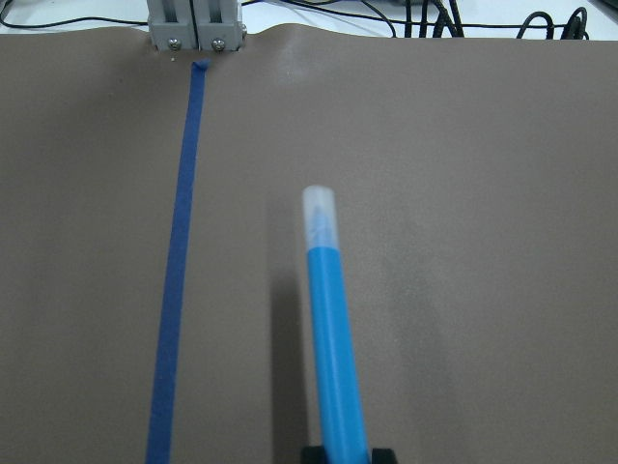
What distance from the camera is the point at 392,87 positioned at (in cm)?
34.3

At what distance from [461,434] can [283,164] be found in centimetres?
18.3

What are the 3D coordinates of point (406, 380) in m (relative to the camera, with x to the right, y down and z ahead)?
(0.047, 0.072, 0.215)

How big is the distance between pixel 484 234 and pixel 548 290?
1.83 inches

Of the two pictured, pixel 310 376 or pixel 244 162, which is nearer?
pixel 310 376

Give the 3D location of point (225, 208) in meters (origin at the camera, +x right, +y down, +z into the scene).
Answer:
(-0.050, -0.013, 0.267)

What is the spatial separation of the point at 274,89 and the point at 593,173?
231 millimetres

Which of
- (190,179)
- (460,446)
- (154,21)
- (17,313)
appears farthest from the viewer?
(154,21)

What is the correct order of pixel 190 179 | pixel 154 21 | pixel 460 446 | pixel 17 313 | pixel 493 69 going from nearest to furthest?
pixel 460 446 → pixel 17 313 → pixel 190 179 → pixel 154 21 → pixel 493 69

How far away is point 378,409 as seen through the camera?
206mm

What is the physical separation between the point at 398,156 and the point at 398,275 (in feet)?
0.302

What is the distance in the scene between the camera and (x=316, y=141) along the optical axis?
0.305 meters

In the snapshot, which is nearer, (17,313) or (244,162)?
(17,313)

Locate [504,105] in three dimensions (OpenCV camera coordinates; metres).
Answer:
(0.148, -0.094, 0.337)

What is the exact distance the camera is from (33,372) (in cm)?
20.7

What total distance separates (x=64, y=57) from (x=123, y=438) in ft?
0.949

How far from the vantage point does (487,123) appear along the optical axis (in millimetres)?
325

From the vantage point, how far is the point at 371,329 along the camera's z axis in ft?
0.751

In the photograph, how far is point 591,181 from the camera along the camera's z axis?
29.8cm

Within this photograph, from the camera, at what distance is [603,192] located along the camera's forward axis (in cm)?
29.2

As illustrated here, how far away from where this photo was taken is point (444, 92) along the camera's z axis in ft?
1.124

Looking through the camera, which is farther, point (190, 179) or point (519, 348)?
point (190, 179)

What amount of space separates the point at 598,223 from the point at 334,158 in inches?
6.70
